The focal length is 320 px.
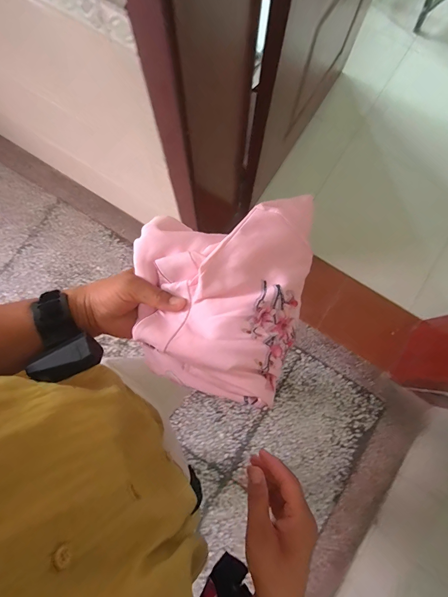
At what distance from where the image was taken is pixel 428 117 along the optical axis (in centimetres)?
158.8

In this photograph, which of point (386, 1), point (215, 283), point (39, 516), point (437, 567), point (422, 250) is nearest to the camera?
point (39, 516)

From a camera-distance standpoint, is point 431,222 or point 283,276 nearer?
point 283,276

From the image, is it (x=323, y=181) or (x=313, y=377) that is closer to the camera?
(x=313, y=377)

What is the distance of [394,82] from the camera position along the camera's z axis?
1.58 meters

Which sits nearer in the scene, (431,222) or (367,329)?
(367,329)

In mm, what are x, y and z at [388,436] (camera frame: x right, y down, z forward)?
(624, 524, 1221)

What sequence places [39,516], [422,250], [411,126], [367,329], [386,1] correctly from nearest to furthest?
[39,516]
[367,329]
[422,250]
[411,126]
[386,1]

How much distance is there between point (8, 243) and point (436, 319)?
5.615 feet

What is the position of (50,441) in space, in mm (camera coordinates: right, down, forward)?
(-112, 93, 205)

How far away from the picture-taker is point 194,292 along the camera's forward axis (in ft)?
1.06

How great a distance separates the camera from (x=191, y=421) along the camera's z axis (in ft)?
4.01

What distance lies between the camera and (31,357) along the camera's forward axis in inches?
12.77

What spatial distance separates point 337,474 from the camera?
1186 mm

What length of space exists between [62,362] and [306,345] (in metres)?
1.10

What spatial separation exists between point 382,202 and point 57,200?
1484mm

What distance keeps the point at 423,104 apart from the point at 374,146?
35.5 centimetres

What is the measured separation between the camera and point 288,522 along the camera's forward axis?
306 mm

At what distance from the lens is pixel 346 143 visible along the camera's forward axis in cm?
151.6

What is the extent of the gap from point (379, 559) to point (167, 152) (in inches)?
54.66

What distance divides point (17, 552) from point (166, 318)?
0.671 feet

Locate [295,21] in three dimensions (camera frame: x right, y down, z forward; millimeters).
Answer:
(146, -565, 669)

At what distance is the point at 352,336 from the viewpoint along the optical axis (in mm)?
1300
